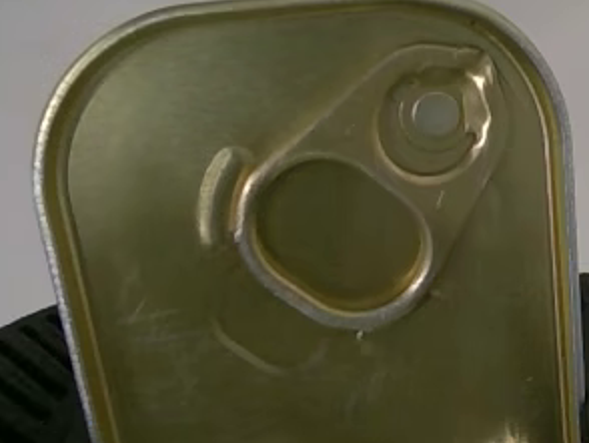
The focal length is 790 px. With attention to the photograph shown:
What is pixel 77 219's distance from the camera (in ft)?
0.283

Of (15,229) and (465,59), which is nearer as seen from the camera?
(465,59)

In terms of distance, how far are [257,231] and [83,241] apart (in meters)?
0.018

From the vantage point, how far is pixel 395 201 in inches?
3.34

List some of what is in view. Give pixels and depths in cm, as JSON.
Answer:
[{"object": "tin", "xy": [325, 365], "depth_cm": 8.7}]

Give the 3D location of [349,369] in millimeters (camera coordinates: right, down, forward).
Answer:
(6, 16, 87)

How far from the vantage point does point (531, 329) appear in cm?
8.5

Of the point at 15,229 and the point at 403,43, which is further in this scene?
the point at 15,229

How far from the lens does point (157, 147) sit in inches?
3.36

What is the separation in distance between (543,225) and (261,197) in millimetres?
31

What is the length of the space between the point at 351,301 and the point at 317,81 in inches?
0.94

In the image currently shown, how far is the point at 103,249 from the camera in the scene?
0.086 m

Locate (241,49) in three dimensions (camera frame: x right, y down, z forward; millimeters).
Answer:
(-5, -18, 84)

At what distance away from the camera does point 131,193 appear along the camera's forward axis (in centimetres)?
8.6

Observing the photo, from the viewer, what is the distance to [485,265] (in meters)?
0.085

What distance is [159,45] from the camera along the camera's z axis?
0.084 meters
